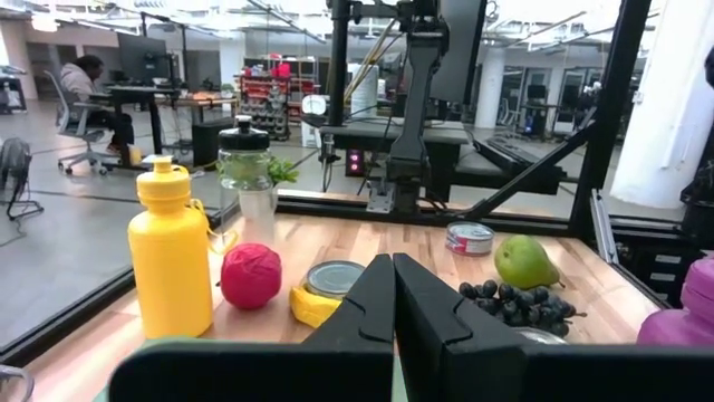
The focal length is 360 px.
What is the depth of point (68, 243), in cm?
252.3
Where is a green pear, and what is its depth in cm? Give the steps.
Pixel: (524, 260)
Opposite edges: (494, 261), (551, 261)
Apparent size = 551 - 494 = 57 px
True size ≈ 7.9 cm
Distance = focal length * true size / apparent size = 360 * 7.9 / 57 = 49.9 cm
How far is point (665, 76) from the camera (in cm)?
315.2
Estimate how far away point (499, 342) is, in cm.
5.7
